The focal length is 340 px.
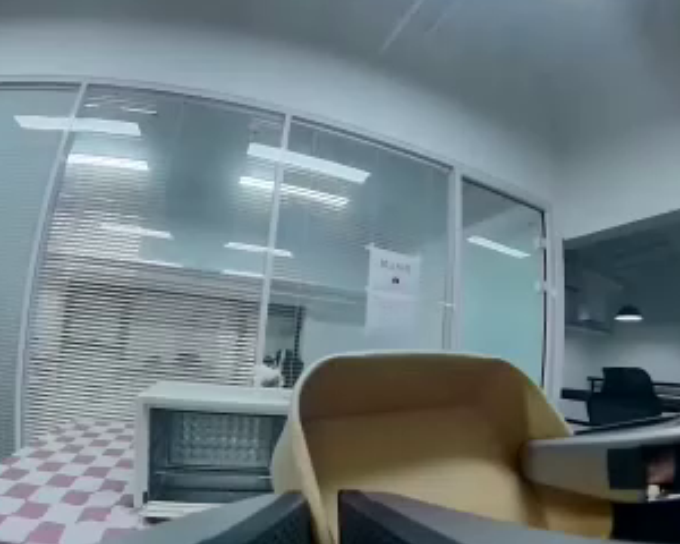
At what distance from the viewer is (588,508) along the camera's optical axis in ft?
0.439

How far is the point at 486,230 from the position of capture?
214.0cm

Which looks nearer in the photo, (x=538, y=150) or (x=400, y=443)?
(x=400, y=443)

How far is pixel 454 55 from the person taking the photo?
7.521ft

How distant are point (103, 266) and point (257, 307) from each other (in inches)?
28.71

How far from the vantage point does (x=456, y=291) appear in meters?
1.912

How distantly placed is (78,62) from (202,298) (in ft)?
4.892

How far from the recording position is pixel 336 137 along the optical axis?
1847mm

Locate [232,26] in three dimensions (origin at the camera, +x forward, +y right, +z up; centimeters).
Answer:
(176.3, -60.2, 146.8)

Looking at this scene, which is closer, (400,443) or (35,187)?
(400,443)

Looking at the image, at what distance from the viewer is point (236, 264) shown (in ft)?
5.038

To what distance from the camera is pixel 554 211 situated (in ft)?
7.901

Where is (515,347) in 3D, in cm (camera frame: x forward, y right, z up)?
(207.6, 115.3, -47.3)

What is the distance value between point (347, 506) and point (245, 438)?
89.6 centimetres

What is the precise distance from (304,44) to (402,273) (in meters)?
1.488

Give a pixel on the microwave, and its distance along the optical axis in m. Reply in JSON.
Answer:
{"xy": [211, 440], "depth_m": 0.822}

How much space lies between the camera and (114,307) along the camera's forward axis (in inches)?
51.59

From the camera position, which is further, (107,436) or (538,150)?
(538,150)
